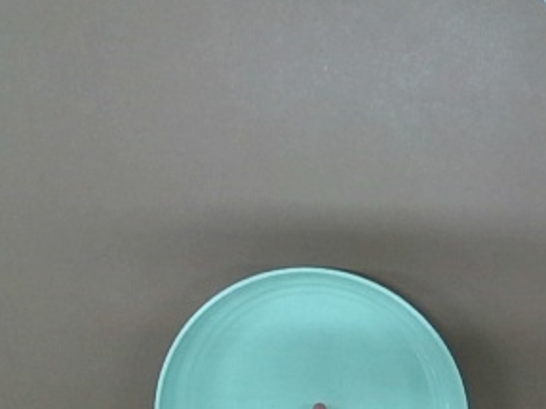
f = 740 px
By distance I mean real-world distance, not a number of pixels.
The spot at <299, 253> and the spot at <373, 350> are 3.1 inches apart.
The spot at <449, 221> lies at roughly 18.2 inches from the camera.
The z-distance from the camera to the spot at <282, 137> is 18.7 inches.
The distance of the spot at <449, 221> from the spot at <318, 86> is about 4.7 inches.
